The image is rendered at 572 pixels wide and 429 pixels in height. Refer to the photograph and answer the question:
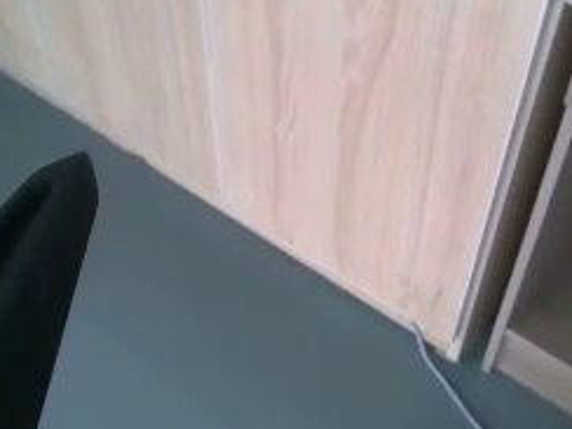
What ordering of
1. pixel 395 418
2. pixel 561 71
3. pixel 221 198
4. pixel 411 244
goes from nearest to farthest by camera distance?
pixel 561 71
pixel 411 244
pixel 395 418
pixel 221 198

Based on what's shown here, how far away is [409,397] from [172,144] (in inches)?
19.69

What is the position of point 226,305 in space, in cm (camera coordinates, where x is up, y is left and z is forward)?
(-13.7, 8.9, 114.9)

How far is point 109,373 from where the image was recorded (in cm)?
109.3

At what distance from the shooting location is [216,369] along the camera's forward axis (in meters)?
1.09

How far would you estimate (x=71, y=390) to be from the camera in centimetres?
107.9

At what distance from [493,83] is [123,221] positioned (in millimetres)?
723

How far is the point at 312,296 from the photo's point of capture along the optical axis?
1.15m

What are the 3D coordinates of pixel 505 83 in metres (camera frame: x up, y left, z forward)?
(0.122, -0.204, 0.708)

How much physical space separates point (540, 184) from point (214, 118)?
433 mm

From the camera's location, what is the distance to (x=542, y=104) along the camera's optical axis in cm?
72.4

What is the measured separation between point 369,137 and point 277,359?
388mm

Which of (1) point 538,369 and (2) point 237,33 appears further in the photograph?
(1) point 538,369

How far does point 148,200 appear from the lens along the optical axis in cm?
127.7

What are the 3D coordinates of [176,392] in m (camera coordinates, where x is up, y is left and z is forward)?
(-0.248, 0.151, 1.073)

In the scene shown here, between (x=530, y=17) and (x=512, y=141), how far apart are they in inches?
5.45

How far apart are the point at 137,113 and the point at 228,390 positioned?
43.1cm

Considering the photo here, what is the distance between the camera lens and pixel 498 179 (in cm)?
78.9

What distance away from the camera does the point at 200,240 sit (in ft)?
4.02

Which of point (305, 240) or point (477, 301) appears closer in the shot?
point (477, 301)

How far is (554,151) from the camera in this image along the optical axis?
763 mm

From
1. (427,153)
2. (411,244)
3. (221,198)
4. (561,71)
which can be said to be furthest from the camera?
(221,198)
